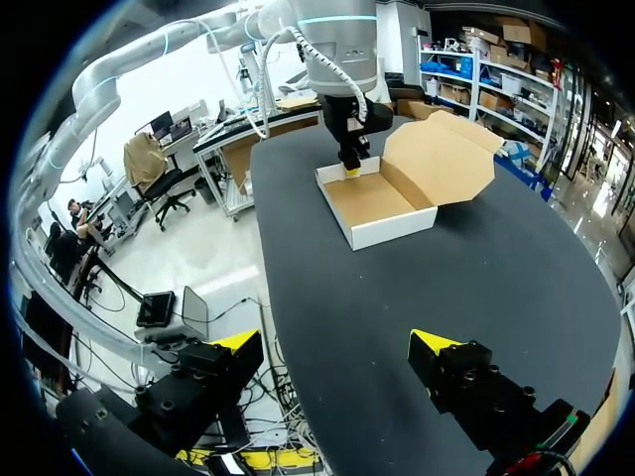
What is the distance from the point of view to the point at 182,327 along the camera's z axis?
2.413 feet

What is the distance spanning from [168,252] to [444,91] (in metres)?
4.118

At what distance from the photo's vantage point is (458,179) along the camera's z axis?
0.275 meters

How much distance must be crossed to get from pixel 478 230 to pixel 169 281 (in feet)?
6.169

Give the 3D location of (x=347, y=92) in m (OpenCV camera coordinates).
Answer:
(0.020, -0.210, 0.213)

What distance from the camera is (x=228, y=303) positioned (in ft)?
3.308

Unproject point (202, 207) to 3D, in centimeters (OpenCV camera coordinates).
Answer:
(-140.3, -49.7, 191.0)

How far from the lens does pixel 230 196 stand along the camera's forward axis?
1.688 meters

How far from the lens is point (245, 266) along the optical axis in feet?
4.233

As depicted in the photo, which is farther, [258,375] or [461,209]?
[258,375]

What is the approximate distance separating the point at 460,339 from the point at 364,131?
330 mm

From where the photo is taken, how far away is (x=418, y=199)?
338 millimetres

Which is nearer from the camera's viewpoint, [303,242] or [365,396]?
[365,396]

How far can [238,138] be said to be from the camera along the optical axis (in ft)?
3.756

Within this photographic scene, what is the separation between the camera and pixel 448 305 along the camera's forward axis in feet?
0.744

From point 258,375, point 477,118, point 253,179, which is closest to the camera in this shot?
point 253,179

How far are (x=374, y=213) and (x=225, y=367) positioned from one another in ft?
1.055
